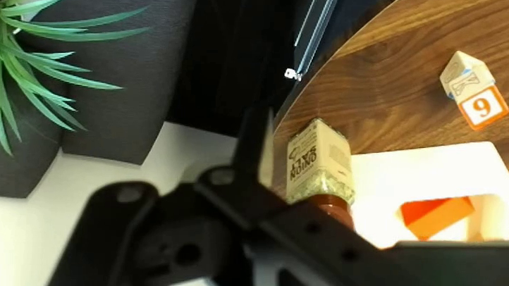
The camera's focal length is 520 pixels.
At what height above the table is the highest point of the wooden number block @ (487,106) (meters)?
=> 0.050
